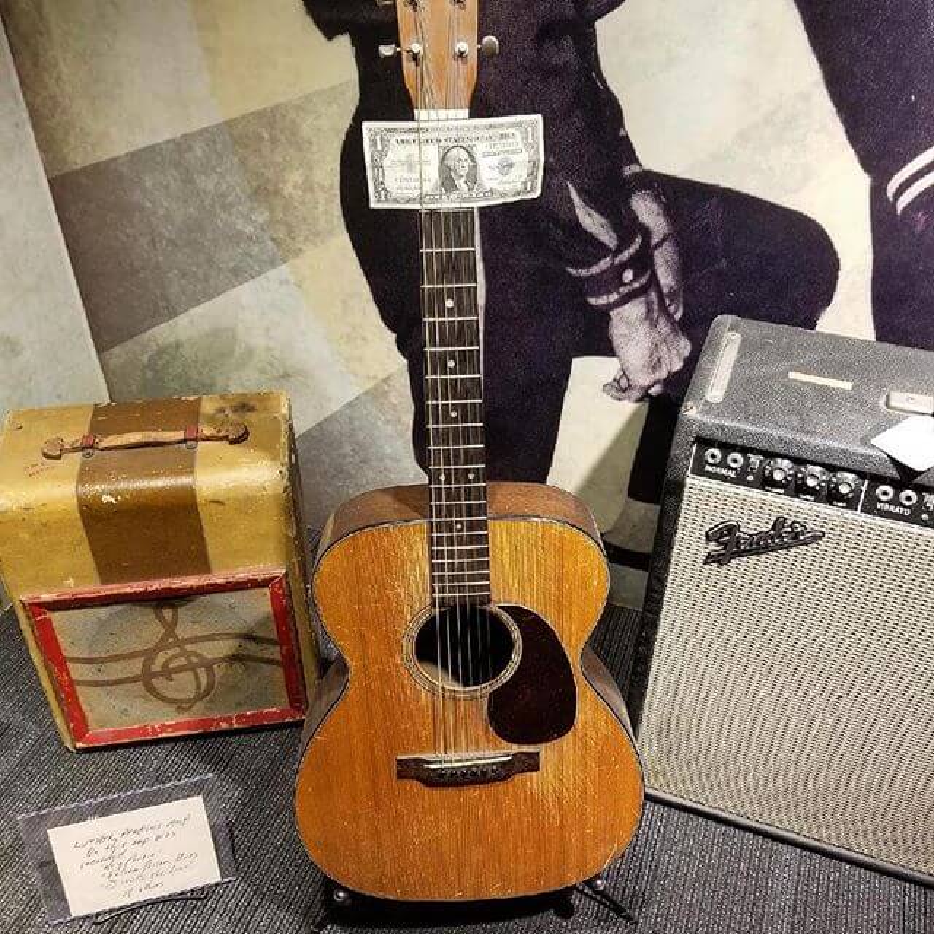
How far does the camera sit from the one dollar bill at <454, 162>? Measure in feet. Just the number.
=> 4.3
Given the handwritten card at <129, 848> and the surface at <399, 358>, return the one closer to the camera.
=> handwritten card at <129, 848>
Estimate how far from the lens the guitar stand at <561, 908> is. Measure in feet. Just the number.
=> 5.2
